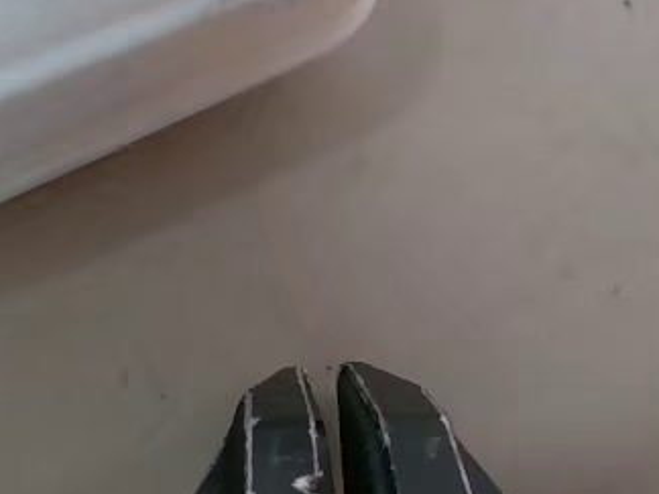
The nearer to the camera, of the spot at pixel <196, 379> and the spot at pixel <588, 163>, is the spot at pixel <196, 379>.
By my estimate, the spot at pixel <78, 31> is 0.083 meters from the camera.
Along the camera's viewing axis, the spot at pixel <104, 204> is 0.109 meters out.
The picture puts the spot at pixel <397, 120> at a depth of 0.123 meters.
